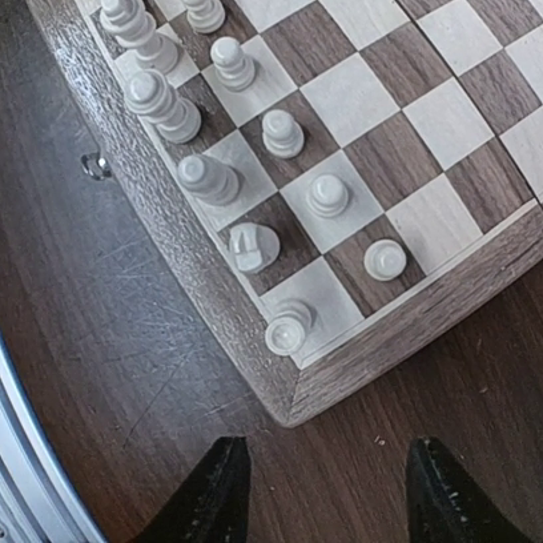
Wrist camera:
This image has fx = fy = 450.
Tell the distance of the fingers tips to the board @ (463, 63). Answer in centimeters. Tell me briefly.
About 16.1 cm straight-line.
